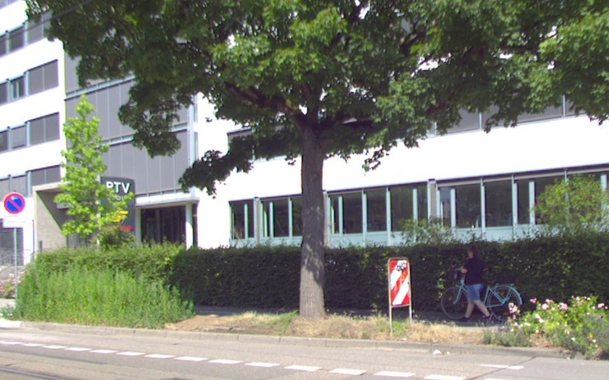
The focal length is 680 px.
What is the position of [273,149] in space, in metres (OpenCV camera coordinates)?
(-0.70, -0.90, 16.17)

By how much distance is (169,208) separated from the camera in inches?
1417

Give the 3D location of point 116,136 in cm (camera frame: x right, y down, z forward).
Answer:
(-984, -268, 3688)

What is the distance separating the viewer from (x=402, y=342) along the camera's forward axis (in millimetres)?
10914

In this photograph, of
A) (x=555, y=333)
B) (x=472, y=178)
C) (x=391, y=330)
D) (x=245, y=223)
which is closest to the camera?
(x=555, y=333)

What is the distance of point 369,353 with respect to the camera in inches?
407

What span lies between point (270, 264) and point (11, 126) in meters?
32.7

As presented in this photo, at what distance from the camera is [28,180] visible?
4417 centimetres

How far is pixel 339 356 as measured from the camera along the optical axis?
10.2 meters

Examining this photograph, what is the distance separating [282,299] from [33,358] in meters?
8.61

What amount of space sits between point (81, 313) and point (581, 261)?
11453 mm

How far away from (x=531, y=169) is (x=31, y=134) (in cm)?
3295

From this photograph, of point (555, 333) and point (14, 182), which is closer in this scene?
point (555, 333)

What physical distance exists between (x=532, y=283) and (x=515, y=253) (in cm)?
70

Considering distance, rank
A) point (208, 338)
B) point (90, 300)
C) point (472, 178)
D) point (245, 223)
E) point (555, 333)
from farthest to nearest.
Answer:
point (245, 223)
point (472, 178)
point (90, 300)
point (208, 338)
point (555, 333)

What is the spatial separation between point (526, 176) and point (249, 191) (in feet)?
42.8

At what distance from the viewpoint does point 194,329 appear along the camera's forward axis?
45.6 ft

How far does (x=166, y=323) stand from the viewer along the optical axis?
49.2ft

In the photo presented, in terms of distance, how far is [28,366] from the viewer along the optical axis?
32.9ft

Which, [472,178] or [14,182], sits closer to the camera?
[472,178]

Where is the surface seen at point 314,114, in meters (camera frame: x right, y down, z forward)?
(0.22, -1.43, 13.56)

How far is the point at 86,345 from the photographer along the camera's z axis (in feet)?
41.0

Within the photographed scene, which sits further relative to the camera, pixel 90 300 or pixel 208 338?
pixel 90 300
